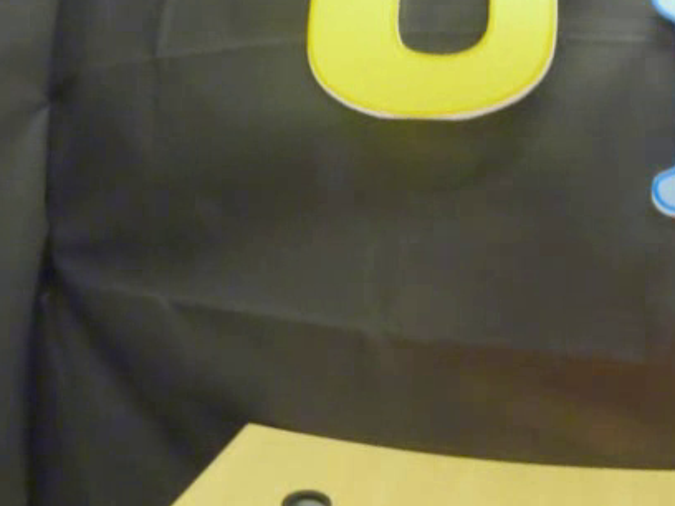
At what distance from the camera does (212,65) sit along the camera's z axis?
68.0 cm

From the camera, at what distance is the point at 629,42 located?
0.501 m

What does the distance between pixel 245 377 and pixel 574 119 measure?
1.907ft

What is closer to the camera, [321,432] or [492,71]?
[492,71]

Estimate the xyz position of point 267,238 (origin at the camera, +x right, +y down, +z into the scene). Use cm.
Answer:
(-9.2, -2.1, 68.2)

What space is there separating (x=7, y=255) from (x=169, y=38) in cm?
47.7

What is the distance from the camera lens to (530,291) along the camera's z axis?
1.899 ft

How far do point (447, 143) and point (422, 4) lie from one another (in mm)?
203

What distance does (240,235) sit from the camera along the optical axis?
694 mm

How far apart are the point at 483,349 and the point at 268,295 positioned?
0.290 m

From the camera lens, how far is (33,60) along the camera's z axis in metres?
0.766

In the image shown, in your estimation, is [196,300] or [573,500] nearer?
[573,500]

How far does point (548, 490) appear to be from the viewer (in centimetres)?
53.2

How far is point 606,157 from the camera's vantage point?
53.1cm

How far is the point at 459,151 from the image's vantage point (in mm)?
585

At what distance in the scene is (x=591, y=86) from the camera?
20.66 inches

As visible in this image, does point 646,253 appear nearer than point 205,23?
Yes

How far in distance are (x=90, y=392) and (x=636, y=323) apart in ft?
2.826

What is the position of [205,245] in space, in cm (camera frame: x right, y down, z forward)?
(-18.2, -1.3, 71.6)

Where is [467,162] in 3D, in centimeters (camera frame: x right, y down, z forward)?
(14.6, -11.9, 58.4)

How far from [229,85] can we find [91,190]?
298 mm
